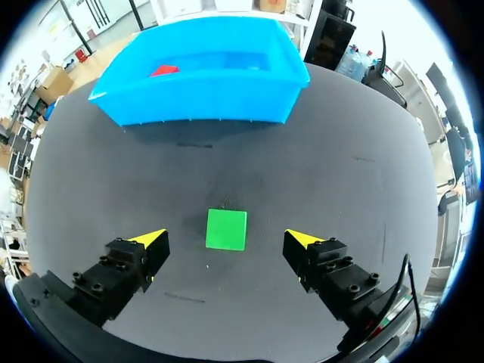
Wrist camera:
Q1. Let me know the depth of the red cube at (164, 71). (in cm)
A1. 15.5 cm

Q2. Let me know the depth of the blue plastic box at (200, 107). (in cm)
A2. 14.6 cm

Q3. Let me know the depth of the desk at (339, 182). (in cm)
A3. 14.6 cm

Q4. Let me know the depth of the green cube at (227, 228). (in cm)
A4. 11.2 cm

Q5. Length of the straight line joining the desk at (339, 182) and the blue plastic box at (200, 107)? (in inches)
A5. 6.6 in

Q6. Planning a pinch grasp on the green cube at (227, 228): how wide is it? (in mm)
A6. 28 mm

